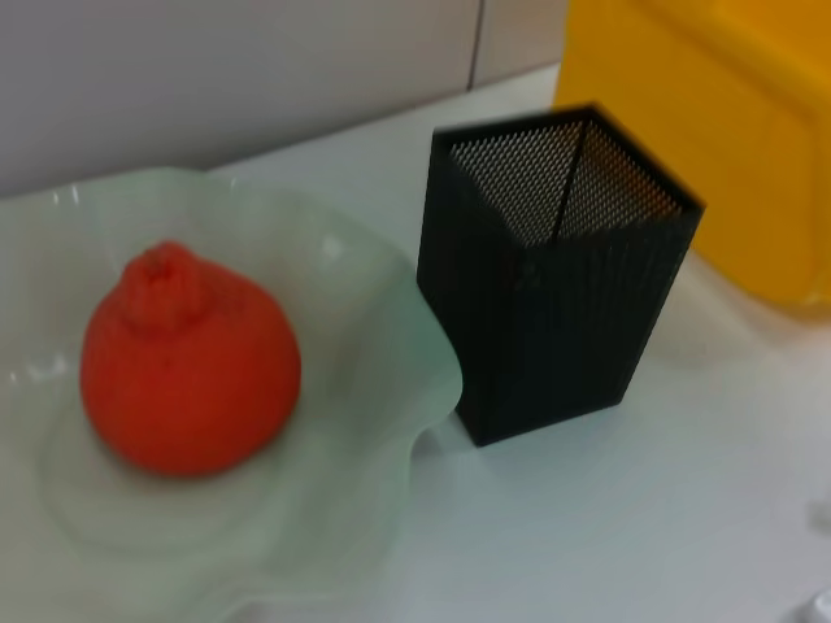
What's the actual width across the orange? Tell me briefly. About 7.8 centimetres.
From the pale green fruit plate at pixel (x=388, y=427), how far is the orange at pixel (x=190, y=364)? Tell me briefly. ~7.3 centimetres
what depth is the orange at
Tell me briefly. 26.7 centimetres.
